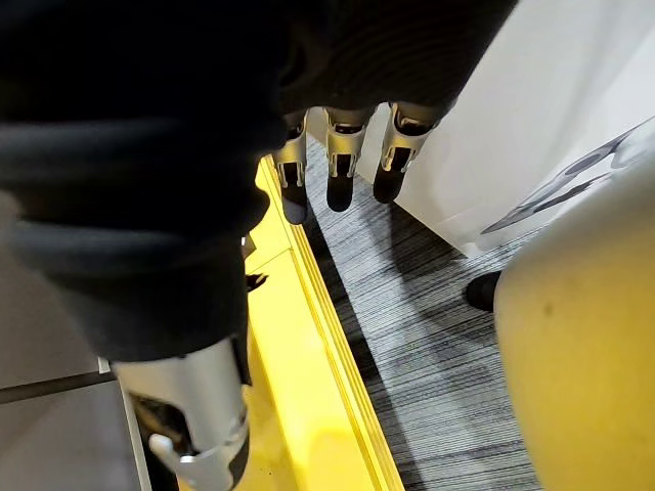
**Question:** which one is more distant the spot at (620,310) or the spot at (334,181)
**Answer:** the spot at (334,181)

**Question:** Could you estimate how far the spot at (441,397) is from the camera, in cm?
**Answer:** approx. 54.7 cm

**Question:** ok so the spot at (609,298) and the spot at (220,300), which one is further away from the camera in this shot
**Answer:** the spot at (609,298)

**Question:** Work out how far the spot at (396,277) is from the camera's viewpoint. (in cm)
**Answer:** approx. 59.6 cm

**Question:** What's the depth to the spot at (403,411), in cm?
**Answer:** approx. 58.2 cm

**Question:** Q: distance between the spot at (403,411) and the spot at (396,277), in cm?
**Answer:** approx. 25.2 cm

